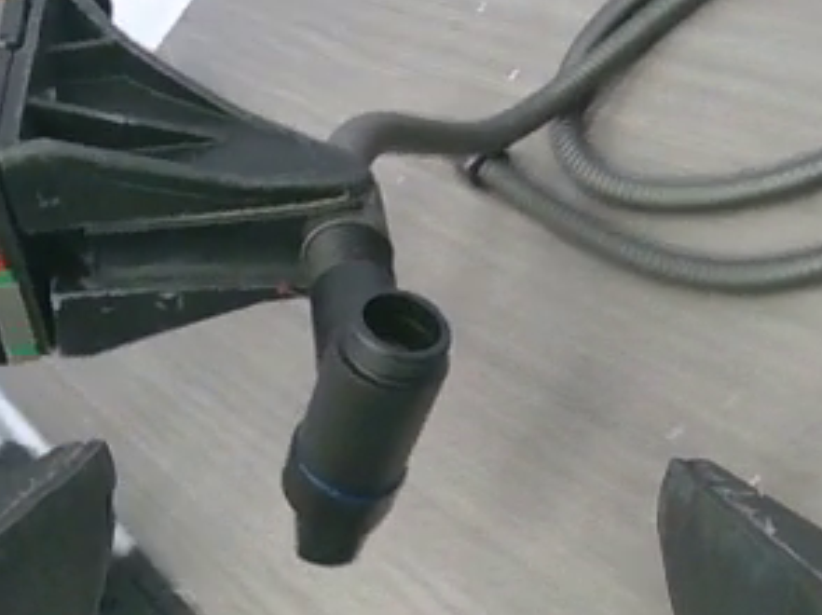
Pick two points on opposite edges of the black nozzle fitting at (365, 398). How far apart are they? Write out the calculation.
Real size ~ 2.3 cm
Endpoints: (314, 390), (433, 409)
Size in pixels = sqrt((433 - 314)**2 + (409 - 390)**2) = 121 px
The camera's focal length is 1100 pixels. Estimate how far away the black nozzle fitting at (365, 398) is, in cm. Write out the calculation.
Depth = focal length * real size / size in pixels = 1100 * 2.3 / 121 = 20.9 cm
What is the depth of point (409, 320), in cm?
21.2
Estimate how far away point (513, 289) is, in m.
0.459
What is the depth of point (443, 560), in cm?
42.2
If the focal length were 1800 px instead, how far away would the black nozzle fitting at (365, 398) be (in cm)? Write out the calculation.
Depth = focal length * real size / size in pixels = 1800 * 2.3 / 121 = 34.2 cm
